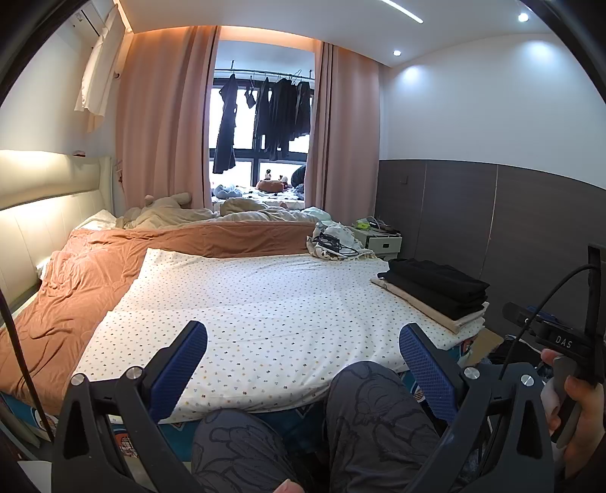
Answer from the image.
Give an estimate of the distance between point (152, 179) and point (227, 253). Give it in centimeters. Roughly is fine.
Approximately 114 cm.

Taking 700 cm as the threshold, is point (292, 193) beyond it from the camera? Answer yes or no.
No.

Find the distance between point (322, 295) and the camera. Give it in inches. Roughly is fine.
The depth is 31 in.

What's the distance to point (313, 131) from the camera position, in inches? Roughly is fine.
Approximately 72 in.

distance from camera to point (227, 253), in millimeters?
Somewhere near 1130 mm.

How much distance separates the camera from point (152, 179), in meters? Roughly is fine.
Approximately 1.57 m.

